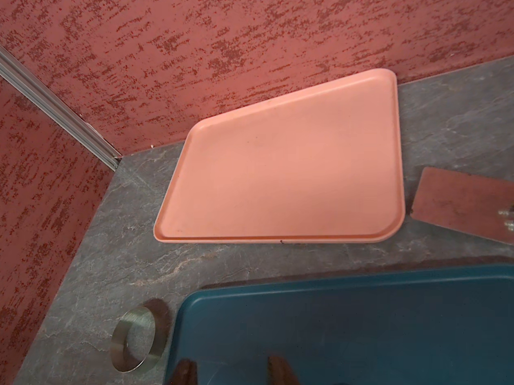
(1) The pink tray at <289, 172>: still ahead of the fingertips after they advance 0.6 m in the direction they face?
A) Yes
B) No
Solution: B
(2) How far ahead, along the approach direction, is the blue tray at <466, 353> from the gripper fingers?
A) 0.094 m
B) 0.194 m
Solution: A
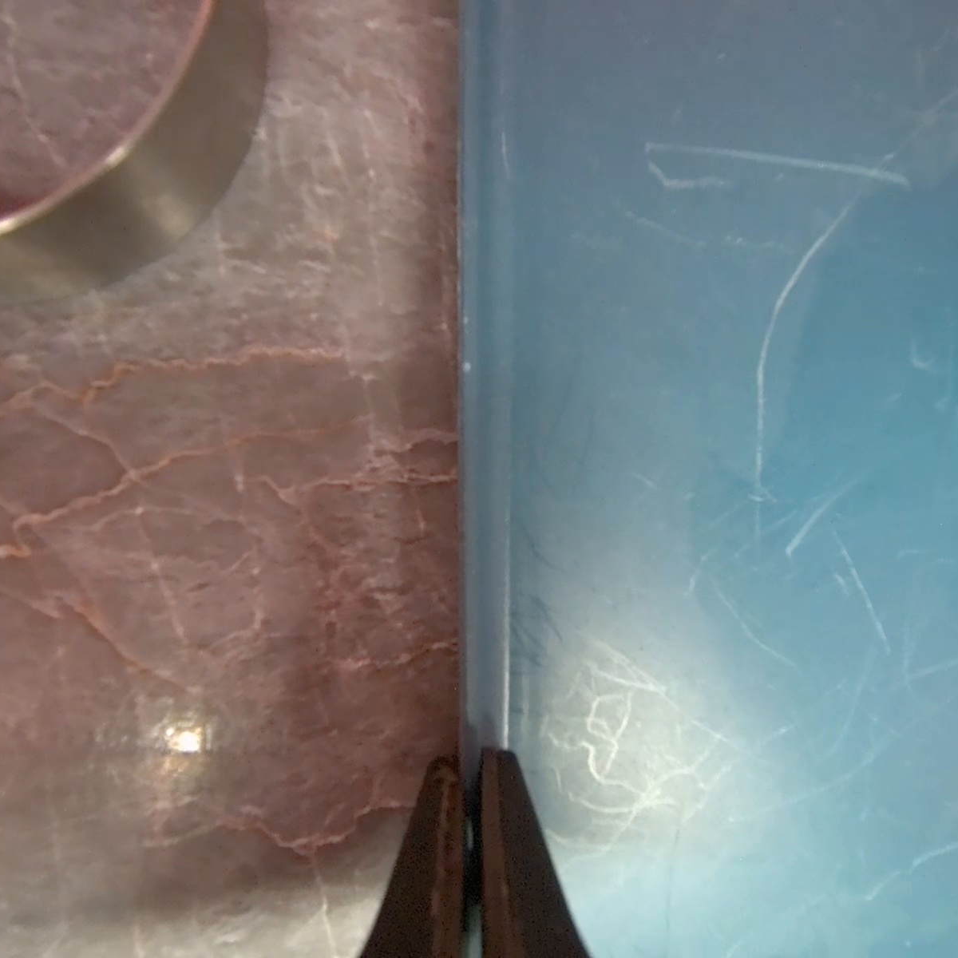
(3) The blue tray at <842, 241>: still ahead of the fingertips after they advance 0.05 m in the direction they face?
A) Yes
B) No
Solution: B
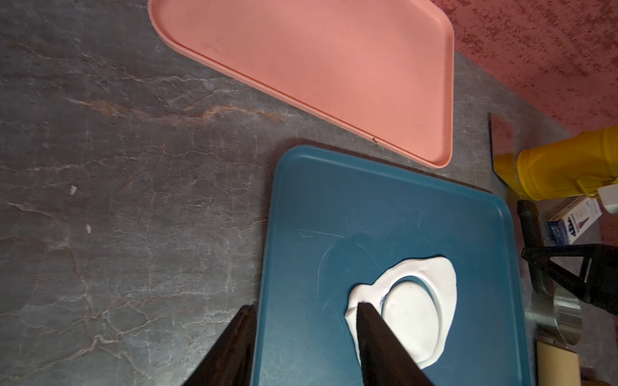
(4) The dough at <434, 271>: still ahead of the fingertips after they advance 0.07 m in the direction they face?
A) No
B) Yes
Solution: B
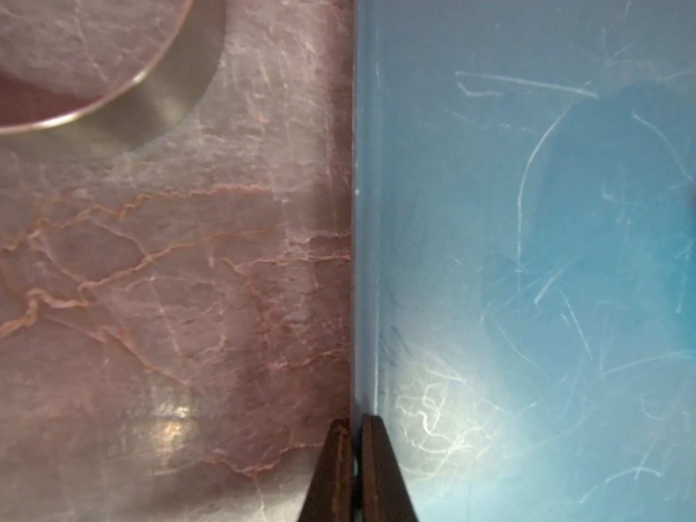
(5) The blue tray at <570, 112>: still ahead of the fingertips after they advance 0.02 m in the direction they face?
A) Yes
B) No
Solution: A
